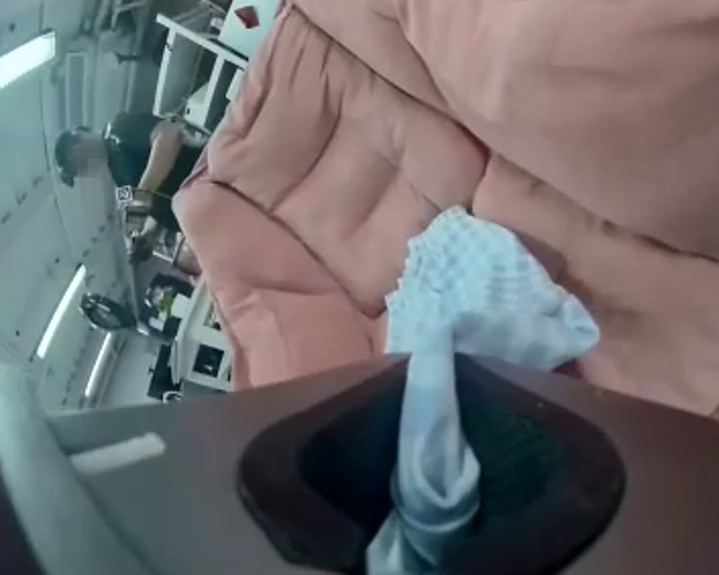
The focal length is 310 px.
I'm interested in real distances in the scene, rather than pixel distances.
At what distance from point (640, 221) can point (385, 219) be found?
0.412 m

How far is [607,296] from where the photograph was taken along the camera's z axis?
18.4cm

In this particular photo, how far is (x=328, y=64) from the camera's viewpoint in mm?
451

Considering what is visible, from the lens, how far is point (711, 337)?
0.360 ft

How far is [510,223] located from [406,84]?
0.262 meters

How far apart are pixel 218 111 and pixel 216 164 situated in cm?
228.5

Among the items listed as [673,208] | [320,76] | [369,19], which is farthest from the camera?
[320,76]

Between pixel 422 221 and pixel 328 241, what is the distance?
0.182 metres

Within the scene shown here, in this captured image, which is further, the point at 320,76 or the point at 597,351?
the point at 320,76

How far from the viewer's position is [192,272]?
4.589 feet

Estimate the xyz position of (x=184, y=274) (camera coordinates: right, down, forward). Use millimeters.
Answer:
(-793, -29, 1398)

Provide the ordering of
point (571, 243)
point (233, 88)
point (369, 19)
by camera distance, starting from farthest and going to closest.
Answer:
point (233, 88) → point (369, 19) → point (571, 243)

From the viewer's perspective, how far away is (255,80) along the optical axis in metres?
0.489

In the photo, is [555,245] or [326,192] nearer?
[555,245]

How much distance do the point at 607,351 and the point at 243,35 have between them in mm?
2469

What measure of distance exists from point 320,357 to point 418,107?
39.4 centimetres

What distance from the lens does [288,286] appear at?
1.857 feet

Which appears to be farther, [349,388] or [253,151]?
[253,151]

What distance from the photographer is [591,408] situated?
6.0 centimetres

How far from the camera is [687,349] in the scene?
124mm

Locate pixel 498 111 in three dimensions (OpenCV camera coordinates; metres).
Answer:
(0.099, -0.128, 0.184)

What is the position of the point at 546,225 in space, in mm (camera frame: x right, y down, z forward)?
(181, -54, 258)

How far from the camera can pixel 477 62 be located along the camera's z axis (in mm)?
195
